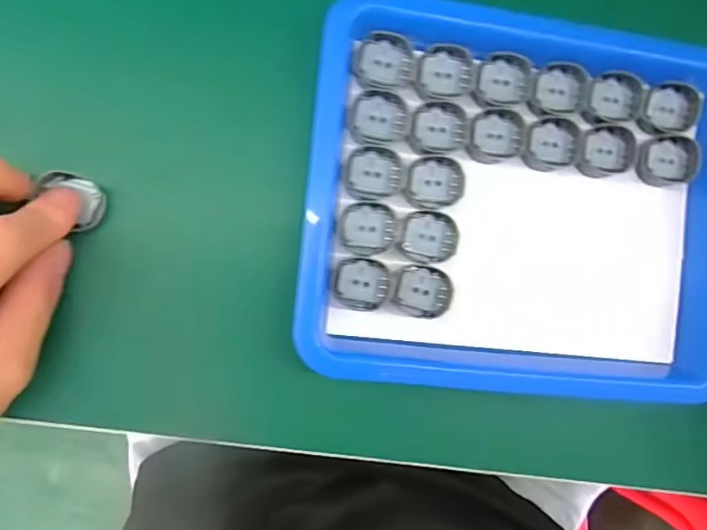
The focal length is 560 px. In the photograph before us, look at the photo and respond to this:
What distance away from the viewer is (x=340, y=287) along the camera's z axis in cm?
26.1

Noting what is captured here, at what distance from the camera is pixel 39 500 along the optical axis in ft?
3.087

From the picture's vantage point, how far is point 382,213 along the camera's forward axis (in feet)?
0.862

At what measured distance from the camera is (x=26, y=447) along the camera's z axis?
36.31 inches

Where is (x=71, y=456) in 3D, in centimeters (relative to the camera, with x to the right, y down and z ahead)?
(-47.8, 32.4, 94.5)

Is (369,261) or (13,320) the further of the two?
(369,261)

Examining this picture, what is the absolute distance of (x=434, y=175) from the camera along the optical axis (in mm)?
268

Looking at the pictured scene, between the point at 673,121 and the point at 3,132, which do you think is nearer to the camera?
the point at 3,132

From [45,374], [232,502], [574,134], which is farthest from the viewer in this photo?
[232,502]

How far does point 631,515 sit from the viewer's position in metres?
1.099

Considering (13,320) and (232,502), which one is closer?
(13,320)

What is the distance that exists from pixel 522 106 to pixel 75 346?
0.242 metres

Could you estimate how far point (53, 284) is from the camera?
23.6 cm

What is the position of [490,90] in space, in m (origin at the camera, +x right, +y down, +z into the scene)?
(0.067, -0.085, 0.271)

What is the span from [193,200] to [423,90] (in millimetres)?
130

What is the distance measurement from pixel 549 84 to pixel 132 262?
8.86 inches

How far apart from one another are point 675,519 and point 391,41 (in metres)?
0.753

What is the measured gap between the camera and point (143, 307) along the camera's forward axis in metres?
0.281

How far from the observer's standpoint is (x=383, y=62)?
26.2 centimetres

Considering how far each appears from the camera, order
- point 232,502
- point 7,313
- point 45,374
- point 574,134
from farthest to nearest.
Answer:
point 232,502, point 574,134, point 45,374, point 7,313

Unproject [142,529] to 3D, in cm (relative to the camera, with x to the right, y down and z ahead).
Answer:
(-14.8, 18.6, 39.1)

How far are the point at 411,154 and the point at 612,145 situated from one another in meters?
0.105

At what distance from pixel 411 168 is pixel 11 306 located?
180 mm
